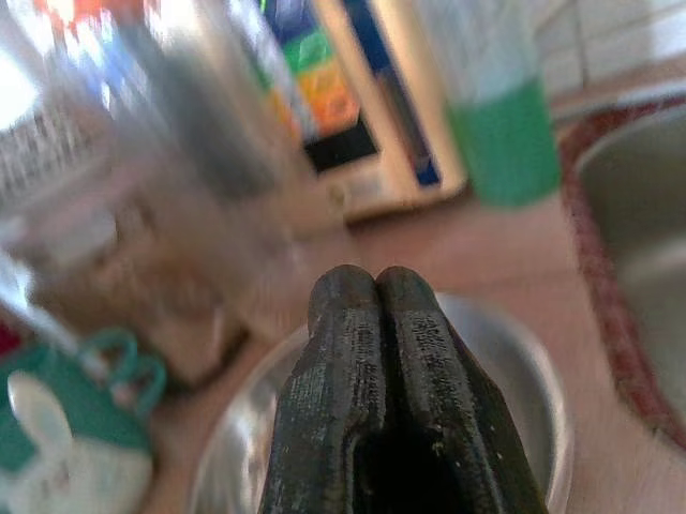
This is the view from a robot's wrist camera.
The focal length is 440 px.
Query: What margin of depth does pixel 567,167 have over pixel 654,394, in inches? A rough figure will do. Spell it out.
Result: Six inches
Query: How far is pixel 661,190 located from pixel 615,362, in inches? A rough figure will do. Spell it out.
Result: Ten inches
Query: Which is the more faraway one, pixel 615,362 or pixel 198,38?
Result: Pixel 198,38
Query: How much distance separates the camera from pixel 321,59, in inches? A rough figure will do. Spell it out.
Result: Eleven inches
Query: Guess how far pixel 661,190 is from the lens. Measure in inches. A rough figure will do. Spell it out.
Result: Fourteen inches
